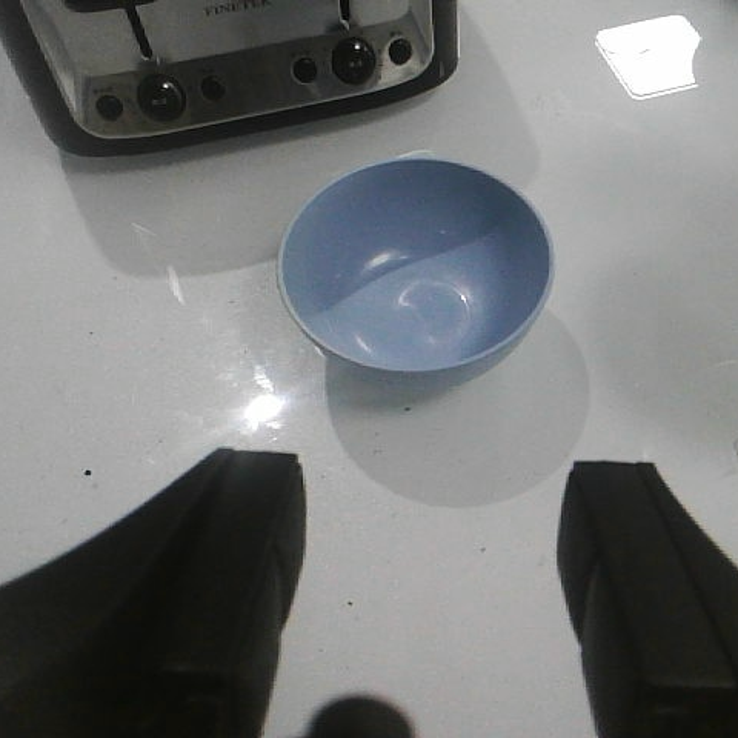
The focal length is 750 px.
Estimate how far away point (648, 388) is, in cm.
38.6
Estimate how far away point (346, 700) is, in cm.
30.8
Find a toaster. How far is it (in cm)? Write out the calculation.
Position in the image: (120, 76)
Edge pixels: (20, 77), (446, 77)
Size in pixels = 446 - 20 = 426 px
True size ≈ 25.1 cm
Distance = focal length × true size / size in pixels = 750 × 25.1 / 426 = 44.2 cm
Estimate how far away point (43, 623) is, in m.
0.071
